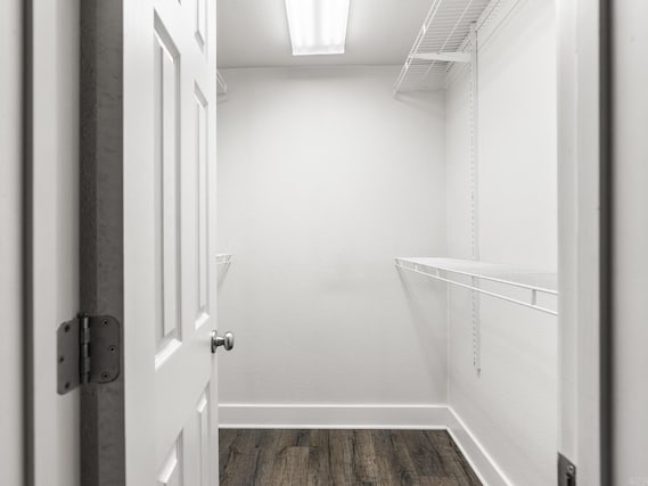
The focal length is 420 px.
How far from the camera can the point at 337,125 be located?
8.09 feet

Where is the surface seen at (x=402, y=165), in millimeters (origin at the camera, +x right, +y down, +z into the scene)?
(454, -449, 2474)

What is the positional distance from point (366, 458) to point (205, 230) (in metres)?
1.58

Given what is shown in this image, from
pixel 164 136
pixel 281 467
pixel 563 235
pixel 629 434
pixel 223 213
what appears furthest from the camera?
pixel 223 213

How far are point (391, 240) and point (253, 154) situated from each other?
948 mm

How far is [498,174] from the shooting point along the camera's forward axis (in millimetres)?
1796

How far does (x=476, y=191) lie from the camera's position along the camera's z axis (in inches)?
80.1

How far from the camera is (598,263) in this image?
0.43m

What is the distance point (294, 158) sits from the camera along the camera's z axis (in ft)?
8.09

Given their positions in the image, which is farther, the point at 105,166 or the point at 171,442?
the point at 171,442

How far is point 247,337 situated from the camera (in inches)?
97.3

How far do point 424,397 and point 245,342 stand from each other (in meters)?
1.08

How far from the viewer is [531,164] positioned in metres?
1.51

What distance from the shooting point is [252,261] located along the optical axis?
97.1 inches

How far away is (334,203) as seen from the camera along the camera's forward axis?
2.47 m

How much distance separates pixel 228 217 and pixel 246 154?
0.39m

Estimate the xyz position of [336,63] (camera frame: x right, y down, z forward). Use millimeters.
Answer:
(70, -1027, 2426)

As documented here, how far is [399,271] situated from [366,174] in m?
0.59

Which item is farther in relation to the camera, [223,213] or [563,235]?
[223,213]

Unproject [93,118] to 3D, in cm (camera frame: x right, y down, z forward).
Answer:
(-28, -15, 51)

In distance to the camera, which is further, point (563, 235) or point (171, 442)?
point (171, 442)

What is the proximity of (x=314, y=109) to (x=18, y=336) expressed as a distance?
2.25 metres

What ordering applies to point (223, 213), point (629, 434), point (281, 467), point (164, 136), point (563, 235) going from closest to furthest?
point (629, 434)
point (563, 235)
point (164, 136)
point (281, 467)
point (223, 213)
